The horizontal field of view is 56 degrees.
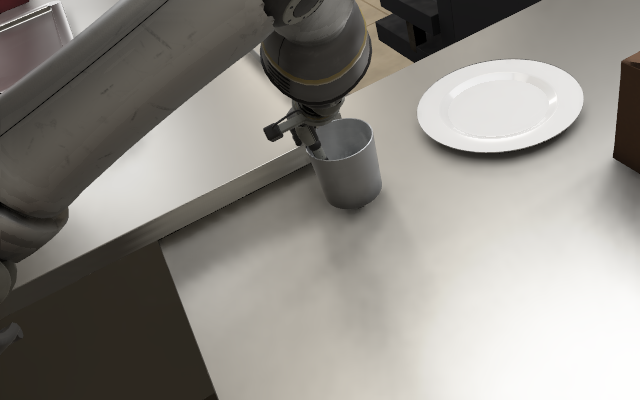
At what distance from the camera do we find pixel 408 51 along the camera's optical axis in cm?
189.3

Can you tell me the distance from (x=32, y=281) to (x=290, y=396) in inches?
17.69

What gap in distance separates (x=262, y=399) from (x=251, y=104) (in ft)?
1.884

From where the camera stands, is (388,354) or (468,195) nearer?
(388,354)

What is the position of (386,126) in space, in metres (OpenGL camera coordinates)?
(0.114, 0.126, -1.024)

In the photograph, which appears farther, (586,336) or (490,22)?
(490,22)

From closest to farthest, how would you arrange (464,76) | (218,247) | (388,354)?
(388,354) → (218,247) → (464,76)

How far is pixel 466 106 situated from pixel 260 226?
0.400 m

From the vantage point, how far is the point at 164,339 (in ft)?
4.673

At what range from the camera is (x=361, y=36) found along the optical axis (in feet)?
1.894

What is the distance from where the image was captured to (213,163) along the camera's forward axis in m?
0.984

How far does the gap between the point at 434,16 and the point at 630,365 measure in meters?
1.229

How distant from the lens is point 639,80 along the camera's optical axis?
72.2 cm

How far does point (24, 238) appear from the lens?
416mm

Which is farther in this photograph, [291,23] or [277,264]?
[277,264]

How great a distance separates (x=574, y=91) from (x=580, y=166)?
16.5 centimetres

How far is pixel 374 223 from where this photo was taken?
0.858 meters

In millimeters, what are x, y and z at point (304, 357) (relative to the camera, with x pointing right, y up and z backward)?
(-19, -190, -720)

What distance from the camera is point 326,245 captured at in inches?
33.47

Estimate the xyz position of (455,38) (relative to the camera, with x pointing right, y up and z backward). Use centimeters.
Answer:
(36.7, 43.8, -161.6)

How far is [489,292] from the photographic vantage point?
0.722 meters

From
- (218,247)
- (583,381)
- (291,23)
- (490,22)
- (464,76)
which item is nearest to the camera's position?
(291,23)

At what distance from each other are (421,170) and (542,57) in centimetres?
34.6
